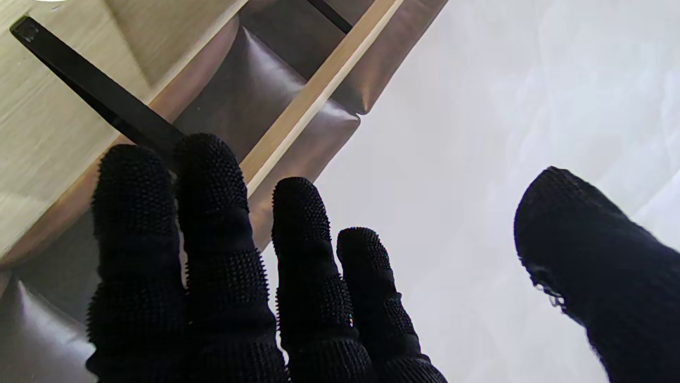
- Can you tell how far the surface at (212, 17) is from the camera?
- about 17.3in
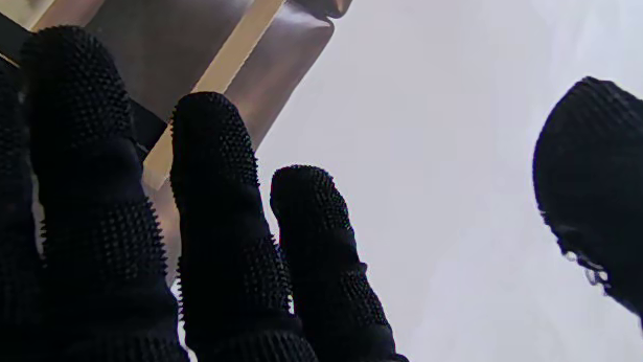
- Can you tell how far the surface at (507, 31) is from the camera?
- about 21.9in
